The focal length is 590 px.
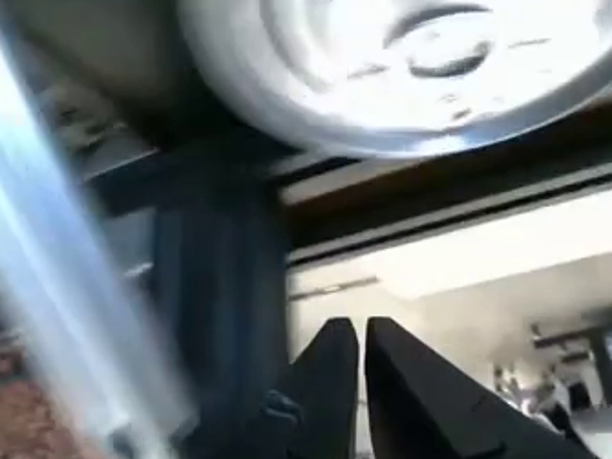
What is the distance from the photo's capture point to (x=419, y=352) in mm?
87

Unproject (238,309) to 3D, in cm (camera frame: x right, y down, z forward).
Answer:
(-1.9, 2.3, 16.9)

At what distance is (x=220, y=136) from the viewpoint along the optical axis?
17.9 centimetres

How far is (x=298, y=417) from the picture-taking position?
0.067 m

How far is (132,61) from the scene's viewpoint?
0.499 ft

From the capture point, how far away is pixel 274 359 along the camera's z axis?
0.173 m

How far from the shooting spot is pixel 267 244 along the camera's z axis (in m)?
0.188

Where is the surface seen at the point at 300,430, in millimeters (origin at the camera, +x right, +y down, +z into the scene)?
(-1, 22, 64)

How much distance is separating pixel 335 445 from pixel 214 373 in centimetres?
10.1

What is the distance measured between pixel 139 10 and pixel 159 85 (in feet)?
0.081

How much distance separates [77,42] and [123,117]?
1.09 inches

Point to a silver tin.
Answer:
(453,22)

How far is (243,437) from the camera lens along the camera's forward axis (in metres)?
0.064

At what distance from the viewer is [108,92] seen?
0.161 m
